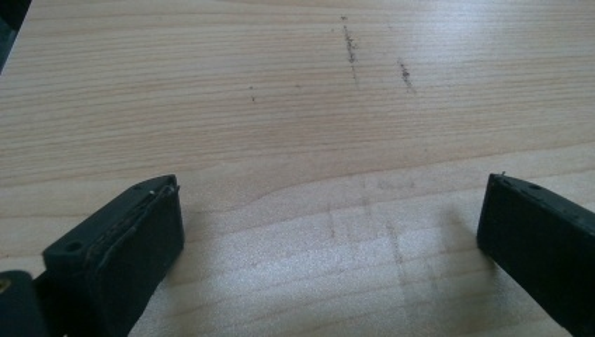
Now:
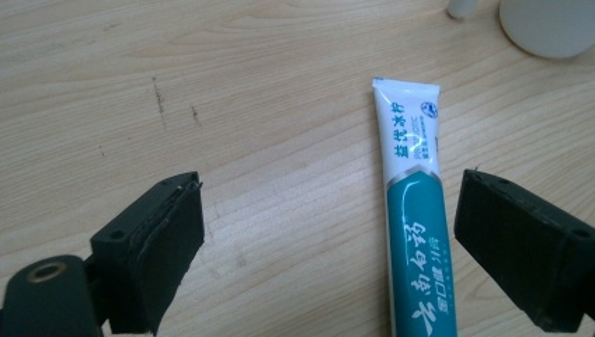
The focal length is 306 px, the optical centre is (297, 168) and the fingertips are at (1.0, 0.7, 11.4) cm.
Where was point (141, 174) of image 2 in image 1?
[310, 142]
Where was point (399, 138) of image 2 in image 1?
out of view
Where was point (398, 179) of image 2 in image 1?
out of view
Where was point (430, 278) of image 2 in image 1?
out of view
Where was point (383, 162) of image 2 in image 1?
out of view
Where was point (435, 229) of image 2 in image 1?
out of view
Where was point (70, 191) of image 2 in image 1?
[192, 142]
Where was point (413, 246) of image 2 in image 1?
out of view
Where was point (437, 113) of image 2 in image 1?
out of view
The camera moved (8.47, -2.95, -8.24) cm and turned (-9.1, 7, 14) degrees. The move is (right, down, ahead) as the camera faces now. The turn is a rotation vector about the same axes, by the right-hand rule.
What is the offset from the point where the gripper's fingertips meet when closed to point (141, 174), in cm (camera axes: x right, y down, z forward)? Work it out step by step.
Match in image 1: (310, 142)
Lens distortion: small
Corrected for the turn = (310, 142) rotated by (9.1, -7, -14) degrees = (260, 94)
Disparity in x = 260 - 141 = 119 px
Pixels from centre = 260 - 297 = -37 px
Depth = (focal length * move right - pixels from centre * move ahead) / disparity = (306 * 8.47 - (-37) * (-8.24)) / 119 = (2591.82 - 304.88) / 119 = 2286.94 / 119 = 19.2 cm
Right of the camera = (x - centre x) * depth / focal length = (141 - 297) * 19.2 / 306 = -9.8 cm
Down from the camera = (y - centre y) * depth / focal length = (174 - 168) * 19.2 / 306 = 0.4 cm
From the fingertips = (right, down, depth) - fingertips = (-9.8, 0.4, 19.2) - (1.0, 0.7, 11.4) = (-10.8, -0.3, 7.8) cm
Is that point where the fingertips would close? no
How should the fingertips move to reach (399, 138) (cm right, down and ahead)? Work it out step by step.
Match in image 1: out of view, so can't triangulate
Depth by eye ~ 18.0 cm
Right of the camera = (x - centre x) * depth / focal length = (399 - 297) * 18.0 / 306 = 6.0 cm
Down from the camera = (y - centre y) * depth / focal length = (138 - 168) * 18.0 / 306 = -1.8 cm
From the fingertips = (right, down, depth) - fingertips = (6.0, -1.8, 18.0) - (1.0, 0.7, 11.4) = (5.0, -2.5, 6.6) cm
Is that point where the fingertips would close? no
